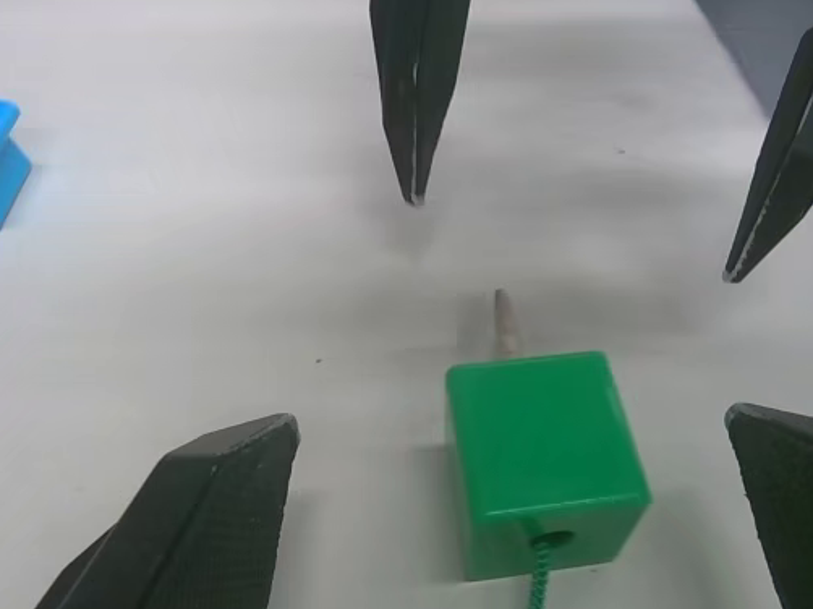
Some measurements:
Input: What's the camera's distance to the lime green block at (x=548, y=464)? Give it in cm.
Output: 9.9cm
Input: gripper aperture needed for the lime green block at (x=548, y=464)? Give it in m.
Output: 0.028m
